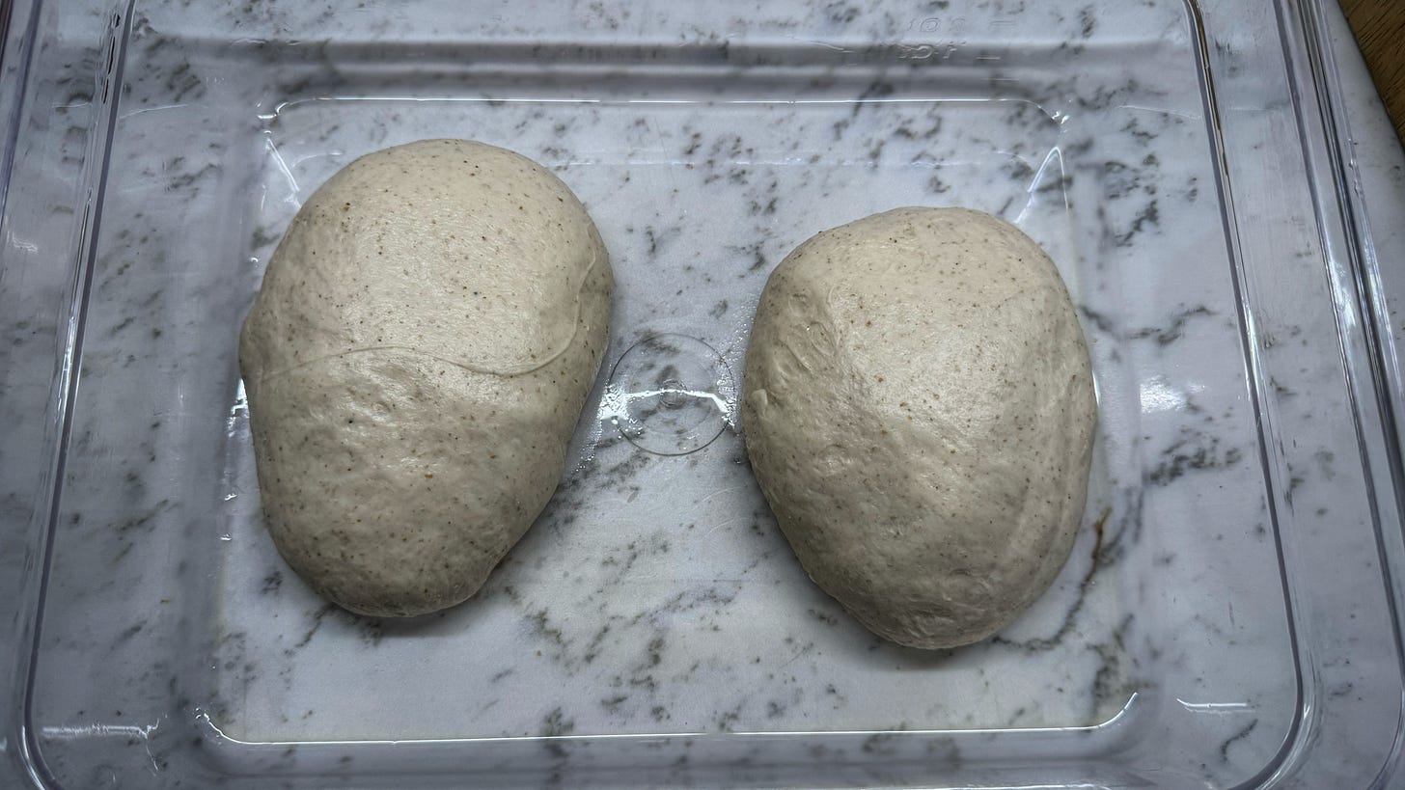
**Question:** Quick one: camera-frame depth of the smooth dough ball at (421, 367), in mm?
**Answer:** 393

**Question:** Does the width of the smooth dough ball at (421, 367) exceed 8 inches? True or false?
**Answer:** false

